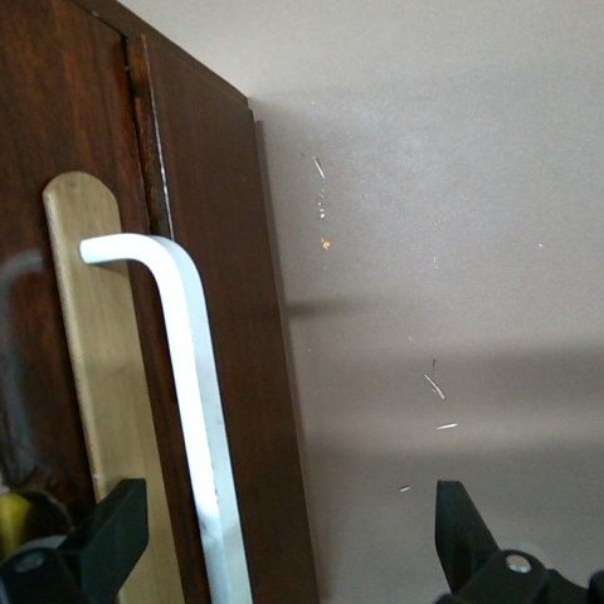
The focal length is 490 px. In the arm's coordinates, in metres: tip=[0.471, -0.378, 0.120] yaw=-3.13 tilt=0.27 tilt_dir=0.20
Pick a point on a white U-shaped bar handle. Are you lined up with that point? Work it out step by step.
White U-shaped bar handle: pixel (171, 264)
Spot straight below the gripper: (366, 383)
Error right in the image ≈ -0.025 m
Error up in the image ≈ 0.077 m
Image right, in the arm's axes = (cos(yaw), sin(yaw)) = (cos(-3.13), sin(-3.13)) = (-1.000, -0.012)
Image up, in the arm's axes = (-sin(yaw), cos(yaw)) = (0.012, -1.000)
Move = error right × image right + error up × image up = -0.025 × (-1.000, -0.012) + 0.077 × (0.012, -1.000) = (0.026, -0.077) m
Target = tip + move = (0.471, -0.378) + (0.026, -0.077) = (0.497, -0.455) m
Length of the move = √(0.026² + (-0.077)²) = 0.081 m
Lined up (within 0.02 m)? 0.081 ≥ 0.02, so no
